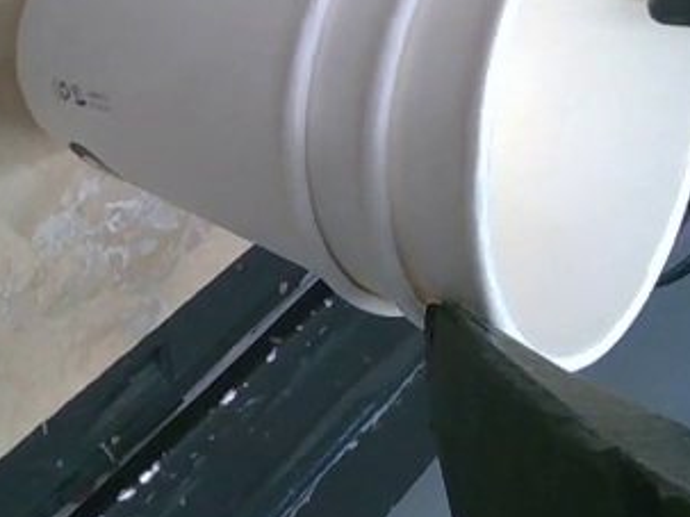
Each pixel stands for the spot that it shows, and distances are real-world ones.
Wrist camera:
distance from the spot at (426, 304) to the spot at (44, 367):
16.2 cm.
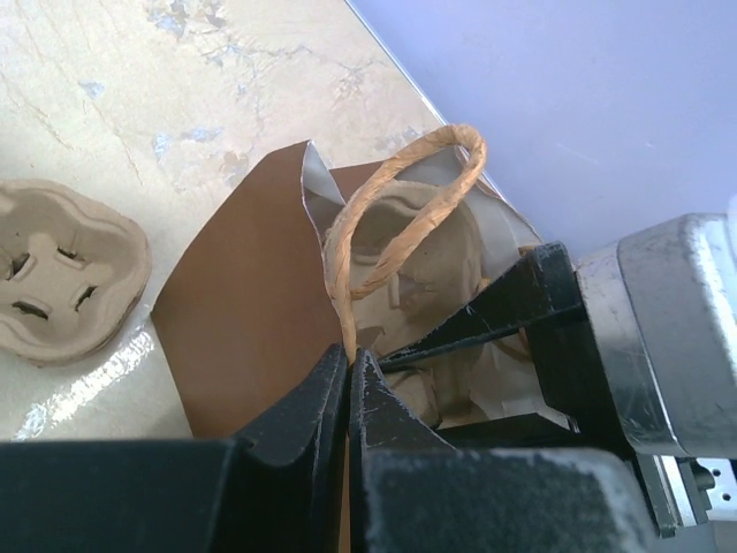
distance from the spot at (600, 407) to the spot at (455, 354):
8.5 cm.
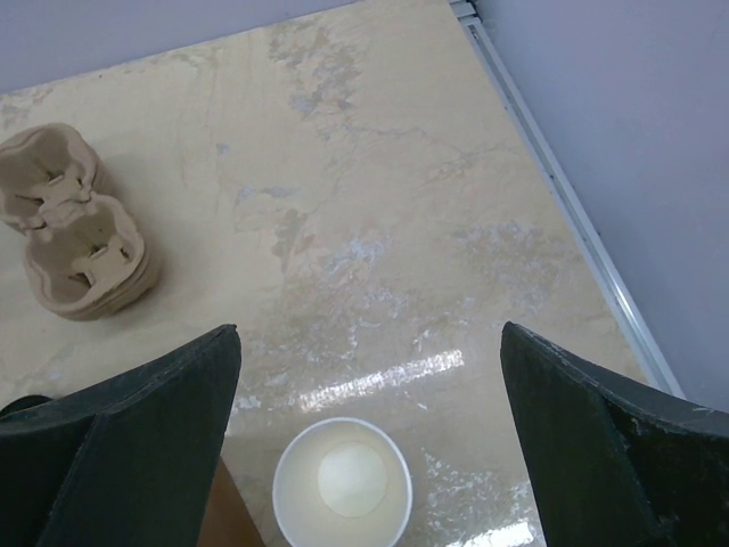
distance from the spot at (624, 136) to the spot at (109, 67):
62.5 cm.
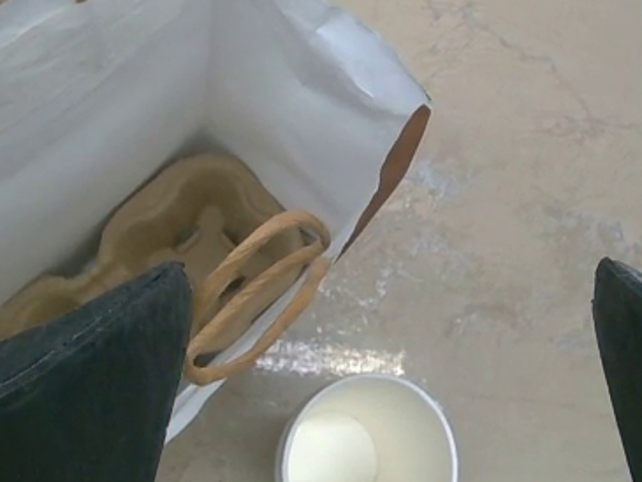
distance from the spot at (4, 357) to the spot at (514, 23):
57.9 cm.
